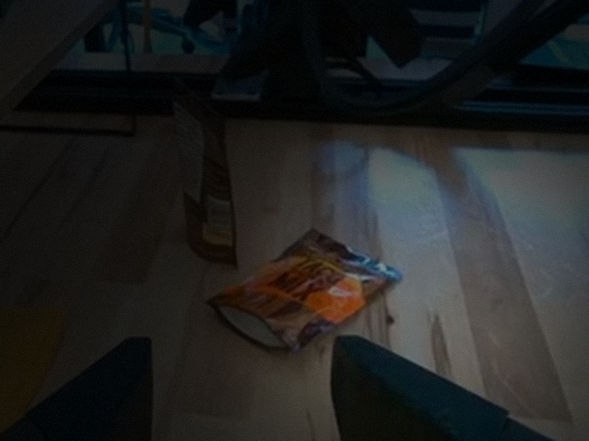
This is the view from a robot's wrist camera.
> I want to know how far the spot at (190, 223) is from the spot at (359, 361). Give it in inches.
Just about 15.5 in.
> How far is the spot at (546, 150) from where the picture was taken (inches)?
That's 25.5 in.
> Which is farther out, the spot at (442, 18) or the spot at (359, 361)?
That would be the spot at (442, 18).
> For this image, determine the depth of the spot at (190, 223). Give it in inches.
The camera is 18.8 in from the spot at (190, 223).
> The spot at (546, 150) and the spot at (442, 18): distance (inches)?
About 115.8 in, straight-line.
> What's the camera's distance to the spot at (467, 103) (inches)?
Looks like 27.1 in.
